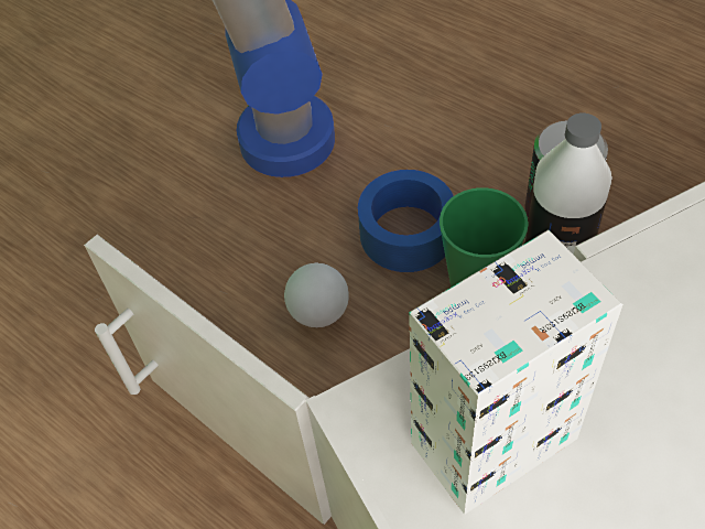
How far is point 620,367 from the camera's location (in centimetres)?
65.3

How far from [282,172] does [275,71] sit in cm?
15.0

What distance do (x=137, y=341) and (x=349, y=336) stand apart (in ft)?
0.731

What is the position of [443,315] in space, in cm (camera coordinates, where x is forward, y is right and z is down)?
(48.6, 4.8, 2.7)

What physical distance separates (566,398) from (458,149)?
59.3 centimetres

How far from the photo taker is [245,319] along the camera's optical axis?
97.9 centimetres

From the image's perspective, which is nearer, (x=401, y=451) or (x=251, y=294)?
(x=401, y=451)

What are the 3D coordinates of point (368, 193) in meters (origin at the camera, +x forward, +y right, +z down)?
(1.005, 0.017, -0.078)

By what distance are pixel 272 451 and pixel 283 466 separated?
21 mm

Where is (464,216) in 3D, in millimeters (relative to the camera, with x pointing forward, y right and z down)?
(951, 115, -49)

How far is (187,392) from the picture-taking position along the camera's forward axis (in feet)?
2.823

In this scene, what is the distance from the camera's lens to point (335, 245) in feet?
3.371

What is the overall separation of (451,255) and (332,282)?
0.122 metres

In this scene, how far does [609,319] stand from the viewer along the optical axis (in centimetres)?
48.9

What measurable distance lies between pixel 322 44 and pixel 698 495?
80.4cm

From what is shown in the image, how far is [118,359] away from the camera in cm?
80.8

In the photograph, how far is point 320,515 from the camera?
0.826 meters

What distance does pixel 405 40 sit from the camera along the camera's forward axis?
1.211 meters

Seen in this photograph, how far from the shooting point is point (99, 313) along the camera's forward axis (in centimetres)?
99.4
